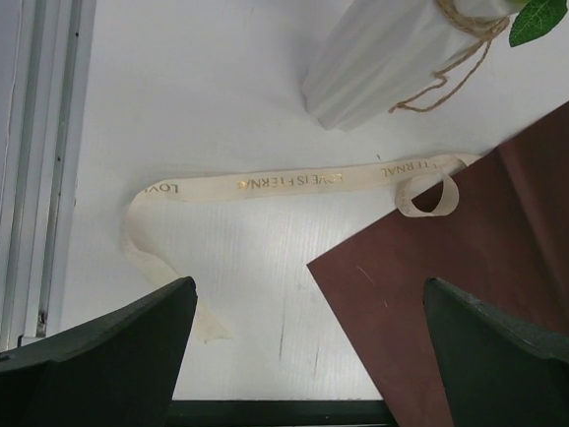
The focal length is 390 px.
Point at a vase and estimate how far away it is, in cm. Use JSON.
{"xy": [383, 53], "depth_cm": 25.0}
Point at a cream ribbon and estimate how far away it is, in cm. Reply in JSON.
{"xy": [403, 172], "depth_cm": 43.0}
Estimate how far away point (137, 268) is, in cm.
36.6
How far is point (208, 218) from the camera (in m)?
0.382
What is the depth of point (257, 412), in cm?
40.6
